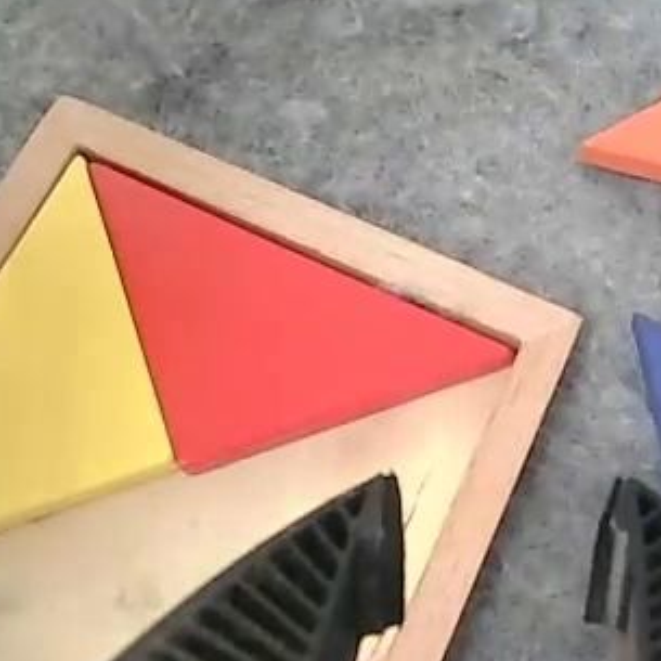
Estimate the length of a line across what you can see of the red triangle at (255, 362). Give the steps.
Physical span ~ 4.7 cm
Edge pixels: (209, 467), (304, 255)
Apparent span = sqrt((304 - 209)**2 + (467 - 255)**2) = 232 px
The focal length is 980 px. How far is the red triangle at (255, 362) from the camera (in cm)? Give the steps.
Distance = focal length * physical span / apparent span = 980 * 4.7 / 232 = 19.9 cm
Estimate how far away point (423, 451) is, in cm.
20.1
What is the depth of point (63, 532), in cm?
19.3
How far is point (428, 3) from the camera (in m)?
0.24
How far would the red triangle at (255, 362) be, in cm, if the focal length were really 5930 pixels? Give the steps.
Distance = focal length * physical span / apparent span = 5930 * 4.7 / 232 = 120.1 cm
